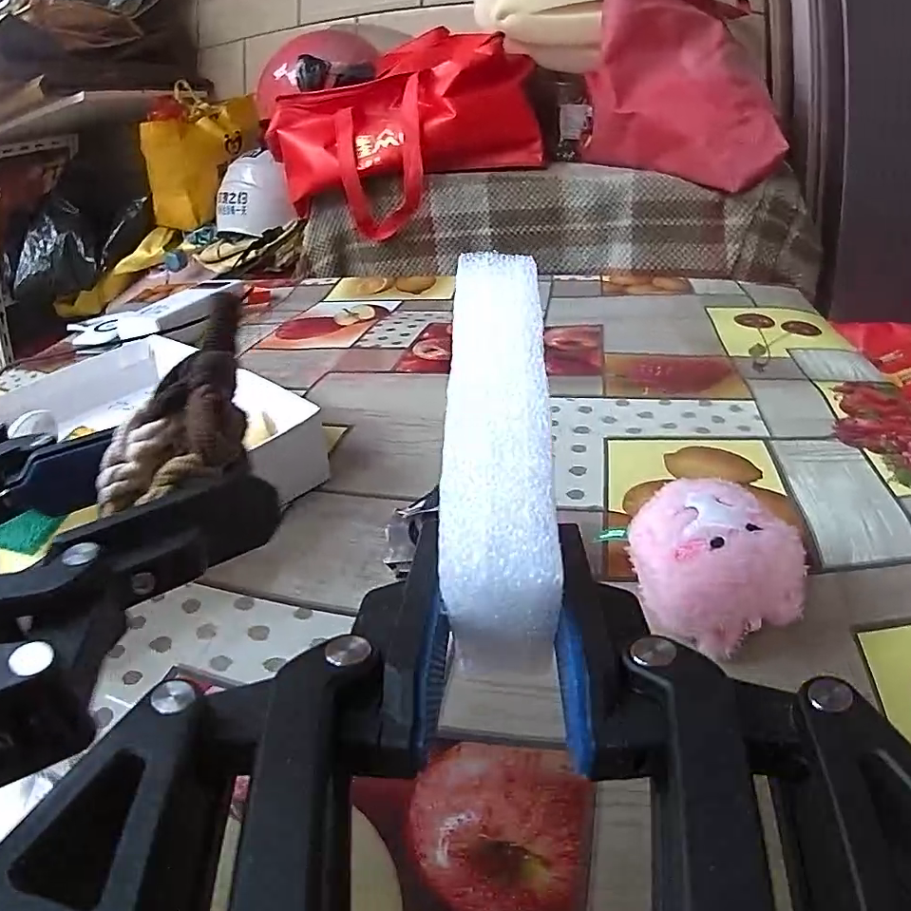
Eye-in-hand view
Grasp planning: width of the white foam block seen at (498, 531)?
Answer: 0.7 inches
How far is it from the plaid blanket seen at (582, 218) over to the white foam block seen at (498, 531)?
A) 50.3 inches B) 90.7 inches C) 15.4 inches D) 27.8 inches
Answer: D)
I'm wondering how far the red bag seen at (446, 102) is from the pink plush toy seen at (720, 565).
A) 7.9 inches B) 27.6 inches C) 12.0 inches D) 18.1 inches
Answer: B)
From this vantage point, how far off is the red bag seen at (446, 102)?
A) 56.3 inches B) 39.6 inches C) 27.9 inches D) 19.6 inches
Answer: C)
